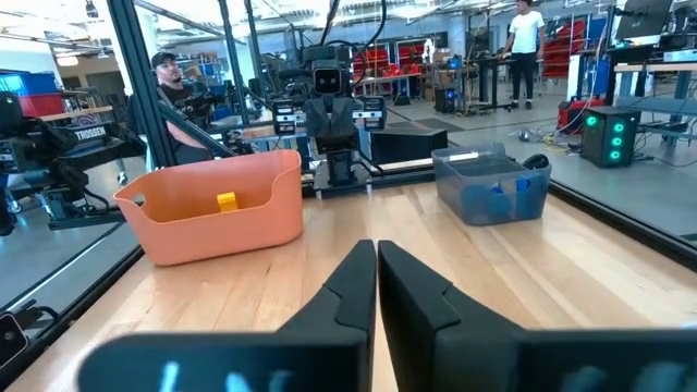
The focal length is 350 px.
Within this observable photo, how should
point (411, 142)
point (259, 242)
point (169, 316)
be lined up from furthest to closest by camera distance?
1. point (411, 142)
2. point (259, 242)
3. point (169, 316)

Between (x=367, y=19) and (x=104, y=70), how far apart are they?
3.542m

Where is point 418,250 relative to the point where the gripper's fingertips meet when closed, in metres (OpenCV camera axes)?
(0.089, 0.061, 0.379)

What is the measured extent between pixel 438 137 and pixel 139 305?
7.673 ft

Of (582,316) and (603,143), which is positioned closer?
(582,316)

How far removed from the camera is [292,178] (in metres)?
0.523

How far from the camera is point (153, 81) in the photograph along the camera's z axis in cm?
67.3

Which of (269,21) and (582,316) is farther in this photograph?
(269,21)

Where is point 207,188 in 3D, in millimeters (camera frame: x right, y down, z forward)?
(-258, -8, 650)

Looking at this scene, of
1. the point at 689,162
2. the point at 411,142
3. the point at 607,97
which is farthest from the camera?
the point at 607,97

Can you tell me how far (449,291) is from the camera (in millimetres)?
70

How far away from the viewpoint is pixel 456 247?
48.3 centimetres

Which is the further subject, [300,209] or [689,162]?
[689,162]

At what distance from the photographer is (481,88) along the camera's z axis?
17.402ft

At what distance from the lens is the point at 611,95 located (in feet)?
11.533

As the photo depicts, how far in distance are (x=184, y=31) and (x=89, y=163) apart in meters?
4.413

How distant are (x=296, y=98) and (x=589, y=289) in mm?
489

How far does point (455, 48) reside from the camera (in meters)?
5.113

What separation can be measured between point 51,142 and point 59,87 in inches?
151.92

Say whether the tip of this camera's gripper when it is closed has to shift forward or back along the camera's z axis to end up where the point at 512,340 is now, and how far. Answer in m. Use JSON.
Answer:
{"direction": "back", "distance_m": 0.075}

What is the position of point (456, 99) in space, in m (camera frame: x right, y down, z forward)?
(1.687, -1.439, 5.392)

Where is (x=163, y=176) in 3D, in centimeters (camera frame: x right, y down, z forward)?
(-32.5, -2.9, 62.3)

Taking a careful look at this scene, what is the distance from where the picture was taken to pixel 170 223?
0.492 meters

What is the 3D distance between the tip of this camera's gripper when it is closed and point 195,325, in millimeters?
353

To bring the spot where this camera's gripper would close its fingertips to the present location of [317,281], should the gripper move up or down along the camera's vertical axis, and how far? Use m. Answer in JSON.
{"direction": "down", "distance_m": 0.092}

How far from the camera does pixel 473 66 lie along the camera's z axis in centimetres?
518.4

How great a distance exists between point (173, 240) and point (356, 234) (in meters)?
0.270
